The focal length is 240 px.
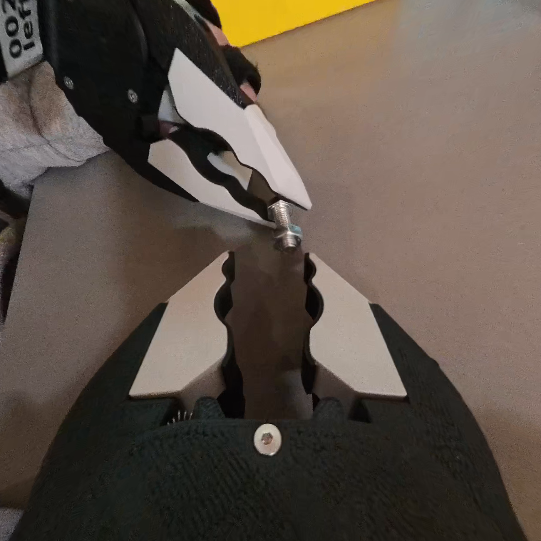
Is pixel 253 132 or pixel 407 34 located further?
pixel 407 34

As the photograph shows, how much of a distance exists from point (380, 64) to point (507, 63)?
0.329 feet

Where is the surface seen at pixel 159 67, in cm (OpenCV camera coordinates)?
(-5.8, -10.6, 12.6)

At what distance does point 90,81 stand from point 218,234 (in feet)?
0.355

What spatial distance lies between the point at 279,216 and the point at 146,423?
0.387 feet

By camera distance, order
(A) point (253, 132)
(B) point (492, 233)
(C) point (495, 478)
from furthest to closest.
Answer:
(B) point (492, 233) > (A) point (253, 132) > (C) point (495, 478)

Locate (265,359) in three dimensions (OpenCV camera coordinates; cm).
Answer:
(-0.3, 5.4, 14.2)

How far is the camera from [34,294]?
0.179 m

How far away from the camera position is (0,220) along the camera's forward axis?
19.7 centimetres

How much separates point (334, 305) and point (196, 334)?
0.172 feet

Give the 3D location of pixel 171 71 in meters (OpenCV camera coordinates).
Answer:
(-0.050, -0.099, 0.121)

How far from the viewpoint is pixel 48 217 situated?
206 millimetres

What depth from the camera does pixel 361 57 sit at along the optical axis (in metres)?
0.229

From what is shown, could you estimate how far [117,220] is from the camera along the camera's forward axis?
0.195 meters

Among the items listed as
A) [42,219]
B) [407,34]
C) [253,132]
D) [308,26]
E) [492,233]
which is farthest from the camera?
[308,26]

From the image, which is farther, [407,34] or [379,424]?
[407,34]

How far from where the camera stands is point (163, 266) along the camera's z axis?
0.573 ft

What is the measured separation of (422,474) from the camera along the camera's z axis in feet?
0.145

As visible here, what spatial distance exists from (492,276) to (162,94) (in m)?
0.222

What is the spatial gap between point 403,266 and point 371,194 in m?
0.059

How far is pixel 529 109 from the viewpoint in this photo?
18.2cm

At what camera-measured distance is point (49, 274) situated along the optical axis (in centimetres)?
18.5

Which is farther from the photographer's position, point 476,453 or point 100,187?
point 100,187
